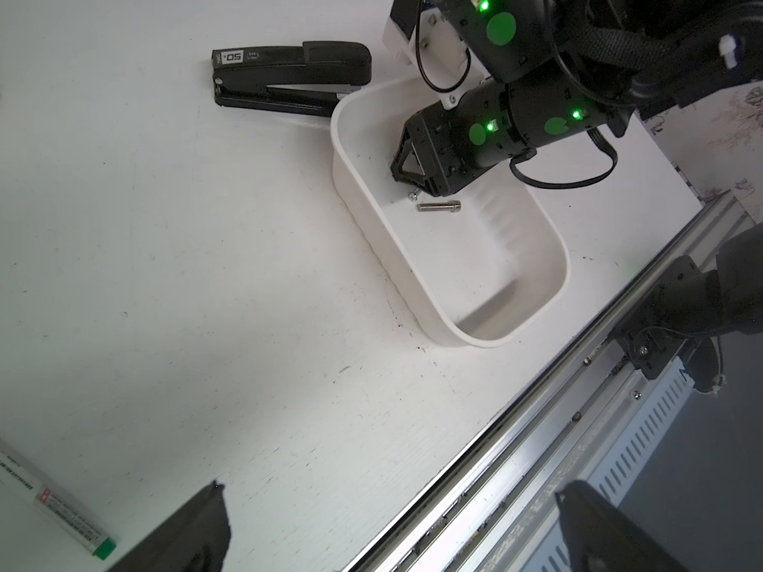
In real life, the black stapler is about 147 mm long.
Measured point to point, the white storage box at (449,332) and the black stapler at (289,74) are 269 mm apart.
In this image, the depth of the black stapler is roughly 323 mm.
